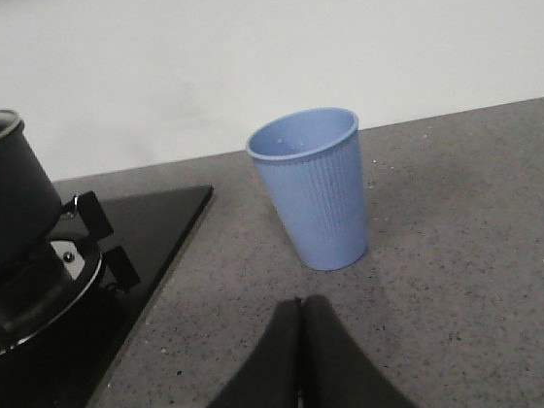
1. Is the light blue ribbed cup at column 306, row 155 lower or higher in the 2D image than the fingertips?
higher
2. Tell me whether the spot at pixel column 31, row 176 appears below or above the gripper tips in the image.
above
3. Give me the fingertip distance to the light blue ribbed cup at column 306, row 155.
18.8 centimetres
